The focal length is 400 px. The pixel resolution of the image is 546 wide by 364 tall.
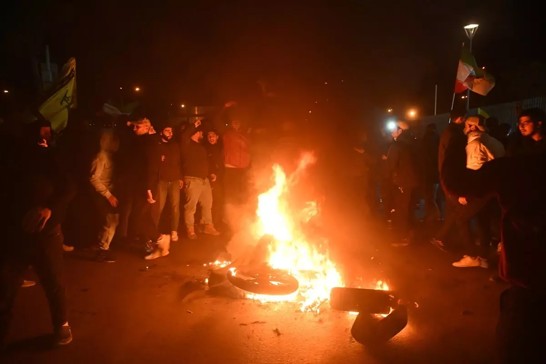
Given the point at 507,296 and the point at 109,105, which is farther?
the point at 109,105

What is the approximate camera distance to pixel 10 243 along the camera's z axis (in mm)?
3521

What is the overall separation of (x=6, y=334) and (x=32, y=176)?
1.38 metres

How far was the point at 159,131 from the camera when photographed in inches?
290

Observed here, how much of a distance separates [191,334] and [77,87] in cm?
1339

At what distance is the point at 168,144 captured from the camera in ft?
23.8

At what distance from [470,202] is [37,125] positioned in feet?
18.9

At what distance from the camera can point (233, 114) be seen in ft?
29.0

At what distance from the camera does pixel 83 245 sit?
24.3 feet

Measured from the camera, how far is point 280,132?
32.0 feet

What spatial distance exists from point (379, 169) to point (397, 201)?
5.76 feet

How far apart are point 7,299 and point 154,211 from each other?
3597mm

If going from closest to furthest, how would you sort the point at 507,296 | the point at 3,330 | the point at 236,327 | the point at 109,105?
the point at 507,296, the point at 3,330, the point at 236,327, the point at 109,105

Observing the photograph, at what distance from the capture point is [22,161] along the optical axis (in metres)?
3.62

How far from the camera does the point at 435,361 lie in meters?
3.69

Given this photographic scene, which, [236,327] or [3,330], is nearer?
[3,330]

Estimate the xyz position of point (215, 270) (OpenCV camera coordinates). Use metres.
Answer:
(-0.78, 1.20, 5.47)

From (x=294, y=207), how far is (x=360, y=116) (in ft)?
14.9

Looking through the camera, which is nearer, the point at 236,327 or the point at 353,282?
the point at 236,327

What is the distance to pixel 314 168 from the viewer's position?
954 centimetres

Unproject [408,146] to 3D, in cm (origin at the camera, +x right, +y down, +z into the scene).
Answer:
(247, -65, 731)

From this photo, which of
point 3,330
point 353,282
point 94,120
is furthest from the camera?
point 94,120

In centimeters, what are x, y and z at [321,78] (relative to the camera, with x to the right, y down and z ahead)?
(121, -261, 1015)
